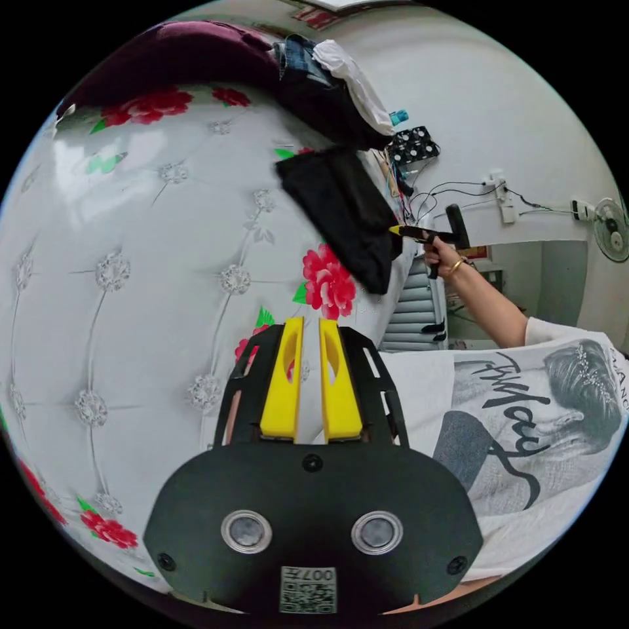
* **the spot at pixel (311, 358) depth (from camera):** 337 mm
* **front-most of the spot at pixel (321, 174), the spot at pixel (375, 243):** The spot at pixel (321, 174)
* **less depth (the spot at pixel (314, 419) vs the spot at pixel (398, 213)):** The spot at pixel (314, 419)
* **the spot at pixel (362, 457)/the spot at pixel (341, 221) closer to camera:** The spot at pixel (362, 457)
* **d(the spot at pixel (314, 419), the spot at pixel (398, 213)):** 1097 mm
